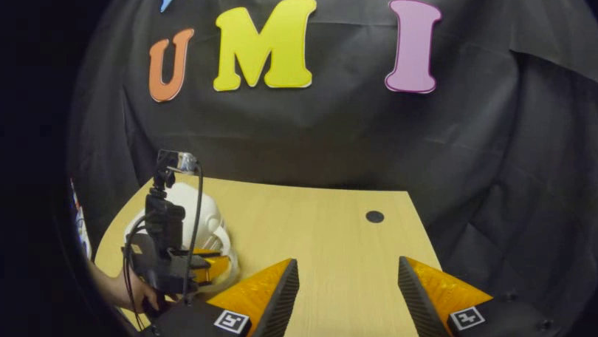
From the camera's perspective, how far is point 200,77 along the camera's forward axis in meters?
0.746

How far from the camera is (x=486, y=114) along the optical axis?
61.7 centimetres

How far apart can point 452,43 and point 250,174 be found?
847mm

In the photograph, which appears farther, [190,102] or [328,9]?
[190,102]

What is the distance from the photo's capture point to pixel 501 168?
0.690 meters

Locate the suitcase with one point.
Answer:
[199,225]

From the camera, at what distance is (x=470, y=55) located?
54.9 centimetres

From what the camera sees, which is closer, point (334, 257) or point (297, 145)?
point (334, 257)

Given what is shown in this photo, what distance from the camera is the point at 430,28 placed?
0.533 m

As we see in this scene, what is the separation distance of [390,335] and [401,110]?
2.231 ft

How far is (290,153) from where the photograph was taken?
801mm

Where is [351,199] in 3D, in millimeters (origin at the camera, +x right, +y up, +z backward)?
(171, -117, -784)

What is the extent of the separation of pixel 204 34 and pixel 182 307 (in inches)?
34.69

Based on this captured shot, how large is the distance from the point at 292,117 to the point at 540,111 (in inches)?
33.51

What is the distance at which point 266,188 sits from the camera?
2.849ft

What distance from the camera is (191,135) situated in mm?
842

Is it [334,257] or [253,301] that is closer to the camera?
[253,301]

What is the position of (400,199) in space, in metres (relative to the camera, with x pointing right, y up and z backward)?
(0.343, -0.120, -0.768)
